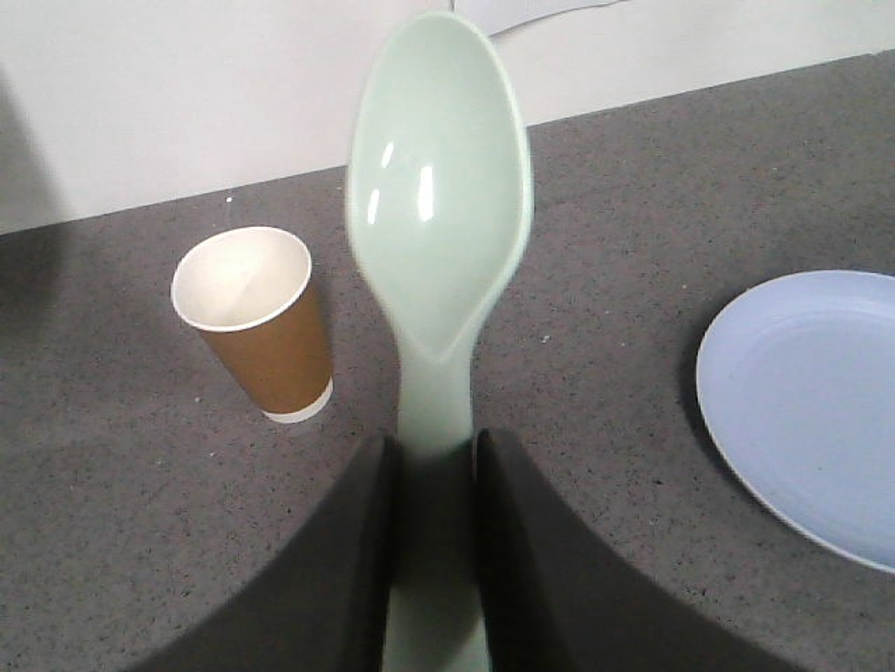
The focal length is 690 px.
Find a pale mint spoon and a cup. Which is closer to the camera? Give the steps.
Pale mint spoon: at (439, 168), depth ~ 15.7 cm
Cup: at (241, 287), depth ~ 47.0 cm
Compare the depths: 15.7 < 47.0
Closer to the camera: pale mint spoon
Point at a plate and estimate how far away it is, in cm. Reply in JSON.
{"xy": [797, 356], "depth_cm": 48.3}
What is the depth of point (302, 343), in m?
0.441
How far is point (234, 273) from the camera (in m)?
0.463
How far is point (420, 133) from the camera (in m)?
0.159
